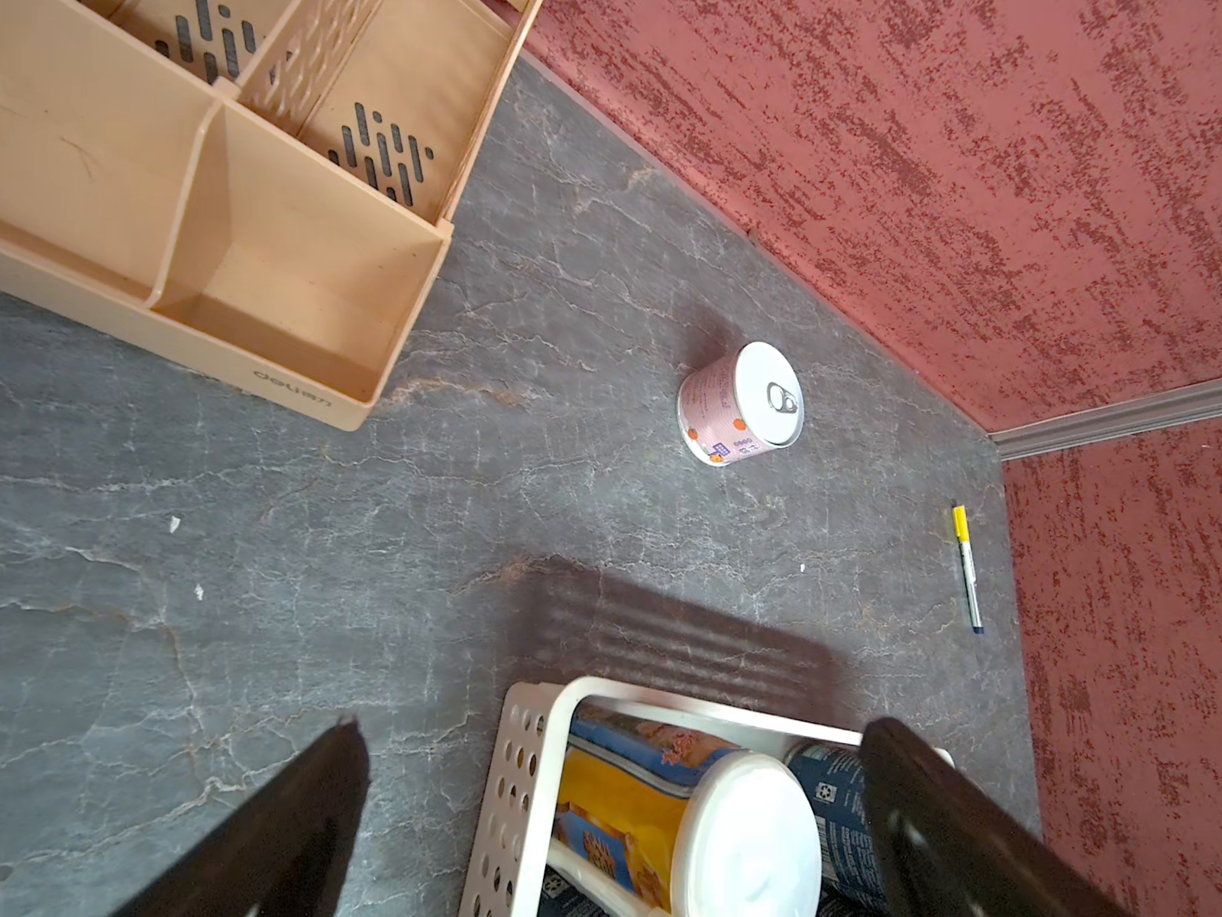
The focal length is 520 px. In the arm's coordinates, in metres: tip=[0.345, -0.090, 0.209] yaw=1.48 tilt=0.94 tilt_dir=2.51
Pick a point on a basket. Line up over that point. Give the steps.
Basket: pixel (198, 176)
Where the gripper would land: (378, 671)
Gap right in the image ≈ -0.096 m
Gap up in the image ≈ 0.163 m
Image right, in the arm's axes = (cos(yaw), sin(yaw)) = (cos(1.48), sin(1.48)) = (0.091, 0.996)
Image up, in the arm's axes = (-sin(yaw), cos(yaw)) = (-0.996, 0.091)
Move = gap right · image right + gap up · image up = -0.096 · (0.091, 0.996) + 0.163 · (-0.996, 0.091) = (-0.171, -0.081) m
Target = tip + move = (0.345, -0.090) + (-0.171, -0.081) = (0.174, -0.171) m
Distance to move = √((-0.171)² + (-0.081)²) = 0.189 m
Already lined up (within 0.02 m)? 0.189 ≥ 0.02, so no
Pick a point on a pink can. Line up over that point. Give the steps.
Pink can: pixel (738, 399)
Where the gripper would land: (378, 671)
Gap right in the image ≈ 0.200 m
Gap up in the image ≈ 0.159 m
Image right, in the arm's axes = (cos(yaw), sin(yaw)) = (cos(1.48), sin(1.48)) = (0.091, 0.996)
Image up, in the arm's axes = (-sin(yaw), cos(yaw)) = (-0.996, 0.091)
Move = gap right · image right + gap up · image up = 0.200 · (0.091, 0.996) + 0.159 · (-0.996, 0.091) = (-0.140, 0.214) m
Target = tip + move = (0.345, -0.090) + (-0.140, 0.214) = (0.205, 0.124) m
Distance to move = √((-0.140)² + 0.214²) = 0.256 m
Already lined up (within 0.02 m)? 0.256 ≥ 0.02, so no
